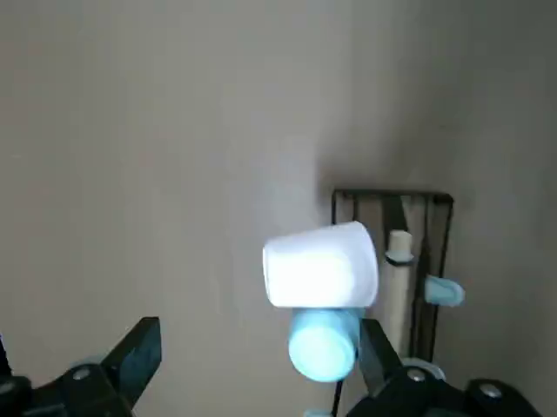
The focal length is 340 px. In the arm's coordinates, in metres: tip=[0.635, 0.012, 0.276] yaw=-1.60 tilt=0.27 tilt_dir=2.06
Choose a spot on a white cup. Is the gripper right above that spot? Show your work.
White cup: pixel (322, 268)
Spot straight below the gripper: (310, 232)
Error right in the image ≈ 0.014 m
Error up in the image ≈ -0.023 m
Image right, in the arm's axes = (cos(yaw), sin(yaw)) = (cos(-1.60), sin(-1.60)) = (-0.029, -1.000)
Image up, in the arm's axes = (-sin(yaw), cos(yaw)) = (1.000, -0.029)
Move = error right * image right + error up * image up = 0.014 * (-0.029, -1.000) + (-0.023) * (1.000, -0.029) = (-0.023, -0.013) m
Goal = tip + move = (0.635, 0.012) + (-0.023, -0.013) = (0.612, -0.001) m
Length of the move = sqrt((-0.023)^2 + (-0.013)^2) = 0.026 m
Lined up (within 0.02 m)? 0.026 >= 0.02, so no
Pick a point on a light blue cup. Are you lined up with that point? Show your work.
Light blue cup: pixel (324, 340)
Spot straight below the gripper: (310, 232)
Error right in the image ≈ 0.017 m
Error up in the image ≈ -0.088 m
Image right, in the arm's axes = (cos(yaw), sin(yaw)) = (cos(-1.60), sin(-1.60)) = (-0.029, -1.000)
Image up, in the arm's axes = (-sin(yaw), cos(yaw)) = (1.000, -0.029)
Move = error right * image right + error up * image up = 0.017 * (-0.029, -1.000) + (-0.088) * (1.000, -0.029) = (-0.088, -0.014) m
Goal = tip + move = (0.635, 0.012) + (-0.088, -0.014) = (0.547, -0.002) m
Length of the move = sqrt((-0.088)^2 + (-0.014)^2) = 0.089 m
Lined up (within 0.02 m)? 0.089 >= 0.02, so no
